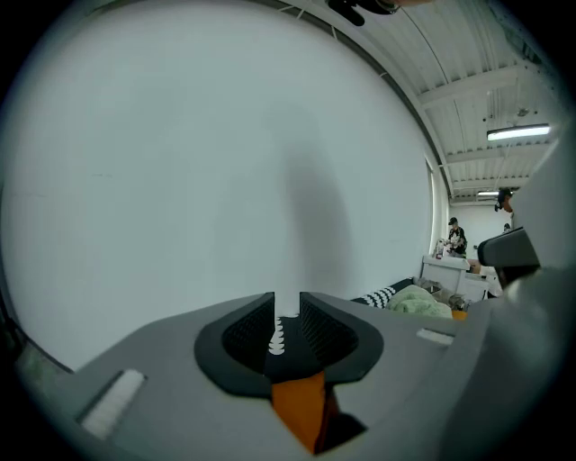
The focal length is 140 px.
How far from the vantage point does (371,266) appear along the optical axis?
0.589 meters

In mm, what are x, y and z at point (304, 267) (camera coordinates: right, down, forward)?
(52, 123, 423)

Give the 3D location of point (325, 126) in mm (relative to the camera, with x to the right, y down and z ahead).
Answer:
(146, -408, 452)

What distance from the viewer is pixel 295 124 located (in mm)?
397

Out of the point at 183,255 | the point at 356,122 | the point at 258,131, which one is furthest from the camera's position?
the point at 356,122

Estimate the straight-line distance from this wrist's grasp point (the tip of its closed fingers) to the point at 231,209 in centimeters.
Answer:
28.2

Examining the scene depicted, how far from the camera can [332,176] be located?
46.8 centimetres

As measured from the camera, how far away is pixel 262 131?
350mm

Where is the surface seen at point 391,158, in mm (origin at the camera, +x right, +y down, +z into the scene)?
(651, -455, 683)

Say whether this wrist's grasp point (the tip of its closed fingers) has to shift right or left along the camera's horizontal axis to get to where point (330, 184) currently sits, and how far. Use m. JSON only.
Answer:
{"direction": "right", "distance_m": 0.145}

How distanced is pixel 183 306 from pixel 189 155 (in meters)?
0.383

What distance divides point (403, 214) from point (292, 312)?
92.3 cm

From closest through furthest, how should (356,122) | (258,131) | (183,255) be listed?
(183,255) < (258,131) < (356,122)

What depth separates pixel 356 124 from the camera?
1.773ft

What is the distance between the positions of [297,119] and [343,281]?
63.4 cm

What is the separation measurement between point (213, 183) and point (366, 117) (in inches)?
34.41

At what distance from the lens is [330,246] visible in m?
0.470

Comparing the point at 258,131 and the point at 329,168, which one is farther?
the point at 329,168

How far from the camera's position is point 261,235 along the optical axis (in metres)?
0.360

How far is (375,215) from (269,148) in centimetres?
56.0

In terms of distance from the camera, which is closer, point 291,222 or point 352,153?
point 291,222

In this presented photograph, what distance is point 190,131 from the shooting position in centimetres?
26.4

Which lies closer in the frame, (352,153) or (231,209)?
(231,209)

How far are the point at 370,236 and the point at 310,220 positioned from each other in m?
0.351

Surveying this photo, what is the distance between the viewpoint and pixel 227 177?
0.316 metres

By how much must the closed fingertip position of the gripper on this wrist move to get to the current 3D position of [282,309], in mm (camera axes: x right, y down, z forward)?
(-27, 197, 280)

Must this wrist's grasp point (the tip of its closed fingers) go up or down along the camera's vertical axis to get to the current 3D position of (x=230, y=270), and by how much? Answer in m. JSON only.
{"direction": "down", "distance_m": 0.052}
